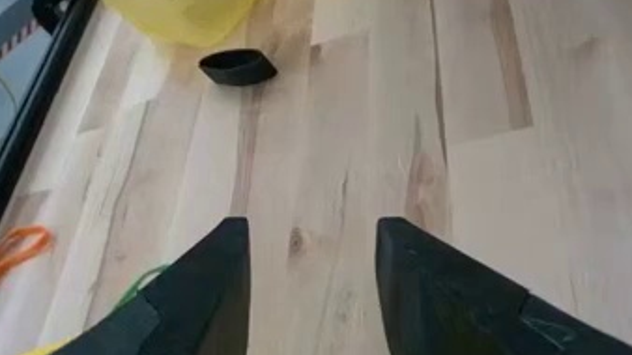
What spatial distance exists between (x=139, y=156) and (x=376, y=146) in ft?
0.62

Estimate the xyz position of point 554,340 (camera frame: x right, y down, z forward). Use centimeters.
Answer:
(2.5, 1.7, 6.7)

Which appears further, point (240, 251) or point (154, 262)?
point (154, 262)

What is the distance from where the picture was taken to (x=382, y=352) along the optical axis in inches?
10.88

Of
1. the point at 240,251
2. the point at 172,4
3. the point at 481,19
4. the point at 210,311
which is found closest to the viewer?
the point at 210,311

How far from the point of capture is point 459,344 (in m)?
0.07

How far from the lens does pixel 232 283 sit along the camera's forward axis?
80 millimetres

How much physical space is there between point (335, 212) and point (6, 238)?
27.9 centimetres

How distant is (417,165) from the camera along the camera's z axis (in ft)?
1.06

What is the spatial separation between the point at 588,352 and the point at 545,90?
27.3cm

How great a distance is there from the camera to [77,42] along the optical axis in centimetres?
59.2

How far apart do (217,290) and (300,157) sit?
29.0 cm

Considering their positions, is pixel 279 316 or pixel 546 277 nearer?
pixel 546 277

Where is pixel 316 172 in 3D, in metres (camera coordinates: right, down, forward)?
(-0.001, -0.003, 0.352)

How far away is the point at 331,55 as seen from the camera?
0.40 meters

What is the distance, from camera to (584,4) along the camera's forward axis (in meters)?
0.33

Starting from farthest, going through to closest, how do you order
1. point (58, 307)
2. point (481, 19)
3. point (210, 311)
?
point (58, 307), point (481, 19), point (210, 311)

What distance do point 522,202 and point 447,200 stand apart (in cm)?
3.5

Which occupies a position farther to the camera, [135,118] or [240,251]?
[135,118]

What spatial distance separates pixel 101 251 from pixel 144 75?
168mm

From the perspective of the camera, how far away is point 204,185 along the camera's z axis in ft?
1.28

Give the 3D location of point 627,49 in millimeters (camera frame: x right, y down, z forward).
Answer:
(152, -63, 307)

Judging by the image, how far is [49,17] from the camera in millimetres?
634
